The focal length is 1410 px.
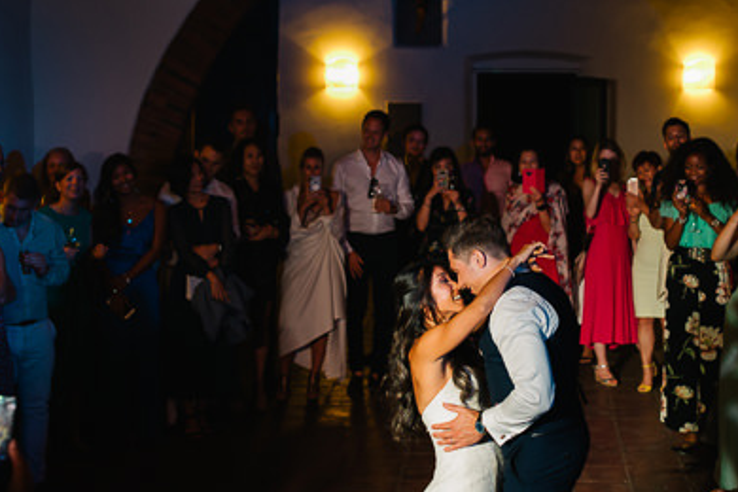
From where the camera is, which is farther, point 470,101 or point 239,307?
point 470,101

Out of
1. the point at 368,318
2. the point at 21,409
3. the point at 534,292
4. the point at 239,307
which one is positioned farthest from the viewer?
the point at 368,318

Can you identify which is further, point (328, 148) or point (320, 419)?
point (328, 148)

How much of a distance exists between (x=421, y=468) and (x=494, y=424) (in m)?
3.37

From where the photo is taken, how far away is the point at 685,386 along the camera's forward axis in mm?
7221

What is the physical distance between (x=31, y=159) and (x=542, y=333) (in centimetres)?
614

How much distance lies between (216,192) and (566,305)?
4.55m

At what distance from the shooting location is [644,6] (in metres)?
13.0

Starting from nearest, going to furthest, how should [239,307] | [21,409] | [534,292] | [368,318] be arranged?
[534,292]
[21,409]
[239,307]
[368,318]

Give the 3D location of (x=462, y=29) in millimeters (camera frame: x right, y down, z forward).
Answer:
(868, -1999, 13028)

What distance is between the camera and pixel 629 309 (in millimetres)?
9166

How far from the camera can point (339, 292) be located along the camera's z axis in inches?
335

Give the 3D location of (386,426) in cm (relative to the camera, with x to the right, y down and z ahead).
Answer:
(10, 102, 794)

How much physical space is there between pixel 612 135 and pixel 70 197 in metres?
7.01

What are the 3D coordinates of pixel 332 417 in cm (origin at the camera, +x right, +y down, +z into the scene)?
(-21, 99, 818)

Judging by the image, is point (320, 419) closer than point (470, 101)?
Yes

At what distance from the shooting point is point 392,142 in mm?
12723

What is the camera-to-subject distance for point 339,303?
8495 millimetres

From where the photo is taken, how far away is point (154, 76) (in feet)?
29.6

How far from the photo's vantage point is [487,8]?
12987mm

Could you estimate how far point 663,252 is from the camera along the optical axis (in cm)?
930

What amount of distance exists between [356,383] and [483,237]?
17.3 ft

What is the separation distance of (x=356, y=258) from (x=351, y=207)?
0.35 m
